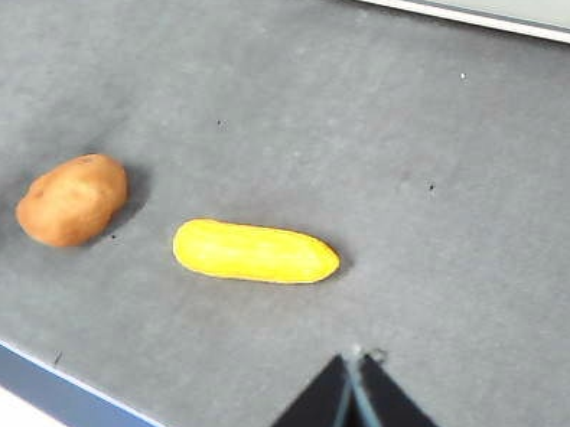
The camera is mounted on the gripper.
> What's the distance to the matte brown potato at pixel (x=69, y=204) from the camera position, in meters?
~0.530 m
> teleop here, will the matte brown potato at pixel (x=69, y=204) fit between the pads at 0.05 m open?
no
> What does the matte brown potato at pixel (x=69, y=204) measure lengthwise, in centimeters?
~9.2 cm
